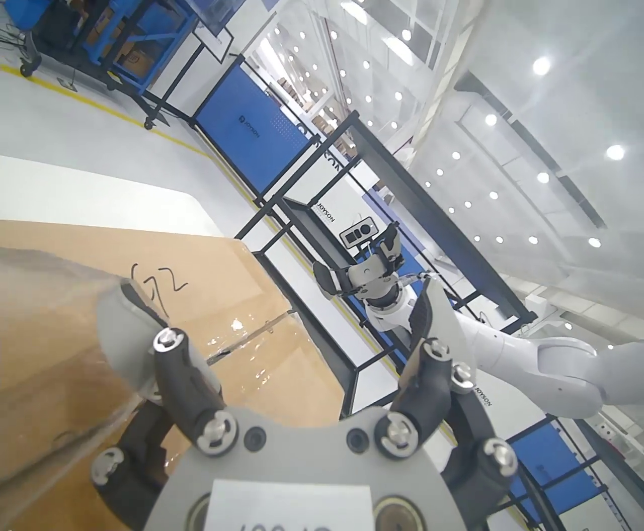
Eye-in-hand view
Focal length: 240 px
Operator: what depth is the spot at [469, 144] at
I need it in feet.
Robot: 14.4
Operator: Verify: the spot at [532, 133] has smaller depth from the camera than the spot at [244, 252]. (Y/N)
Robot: N
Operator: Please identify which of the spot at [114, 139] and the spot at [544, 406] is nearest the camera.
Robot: spot at [544, 406]
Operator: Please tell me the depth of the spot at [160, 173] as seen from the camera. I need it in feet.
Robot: 6.2
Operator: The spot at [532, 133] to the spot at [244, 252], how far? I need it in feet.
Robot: 18.3
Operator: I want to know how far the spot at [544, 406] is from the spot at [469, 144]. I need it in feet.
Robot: 18.1
